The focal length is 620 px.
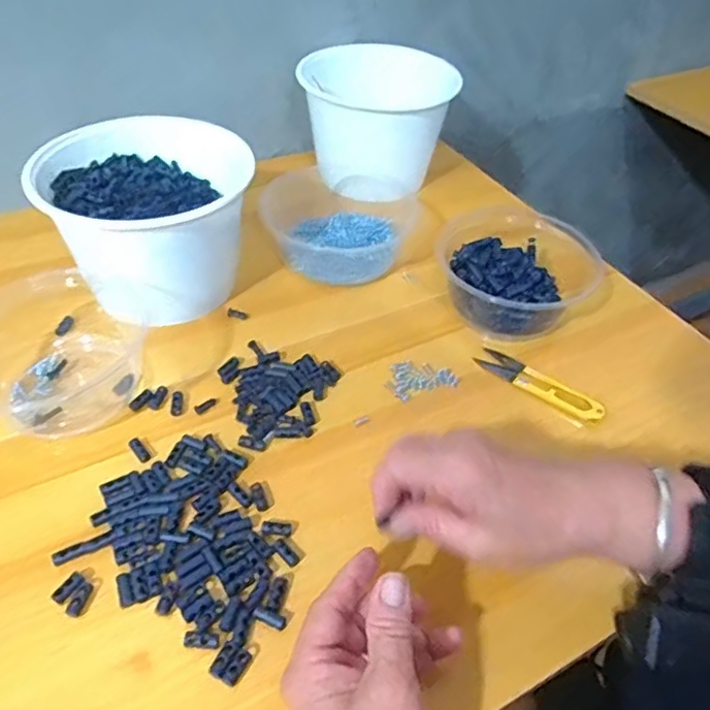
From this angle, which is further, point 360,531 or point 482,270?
point 482,270

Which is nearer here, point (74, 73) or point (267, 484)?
point (267, 484)

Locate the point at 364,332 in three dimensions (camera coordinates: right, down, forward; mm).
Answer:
(8, -18, 499)

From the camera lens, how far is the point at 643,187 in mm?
1058

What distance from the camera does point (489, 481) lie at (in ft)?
0.968

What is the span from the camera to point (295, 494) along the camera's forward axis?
39.7 centimetres

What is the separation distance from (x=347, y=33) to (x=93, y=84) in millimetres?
255

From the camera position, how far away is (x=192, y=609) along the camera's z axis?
0.339 metres

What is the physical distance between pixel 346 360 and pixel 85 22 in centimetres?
41.0

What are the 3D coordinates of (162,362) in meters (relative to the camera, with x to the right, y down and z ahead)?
(-0.146, 0.006, 0.468)

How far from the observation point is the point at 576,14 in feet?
2.395

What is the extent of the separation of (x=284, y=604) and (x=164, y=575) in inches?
2.78

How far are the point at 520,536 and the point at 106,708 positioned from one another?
0.222 meters

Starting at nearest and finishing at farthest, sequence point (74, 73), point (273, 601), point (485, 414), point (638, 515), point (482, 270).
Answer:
point (638, 515), point (273, 601), point (485, 414), point (482, 270), point (74, 73)

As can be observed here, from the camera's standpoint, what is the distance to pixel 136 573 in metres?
0.351

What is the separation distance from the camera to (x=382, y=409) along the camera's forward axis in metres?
0.452

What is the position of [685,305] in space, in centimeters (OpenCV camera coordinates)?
(63.3, -9.4, 118.1)

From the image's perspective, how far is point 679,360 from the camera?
0.488 meters

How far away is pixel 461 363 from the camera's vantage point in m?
0.484

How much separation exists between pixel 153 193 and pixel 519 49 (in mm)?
501

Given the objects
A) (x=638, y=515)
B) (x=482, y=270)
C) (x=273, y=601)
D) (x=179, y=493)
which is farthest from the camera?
(x=482, y=270)

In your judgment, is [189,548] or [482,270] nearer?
[189,548]

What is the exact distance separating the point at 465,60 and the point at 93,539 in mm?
650
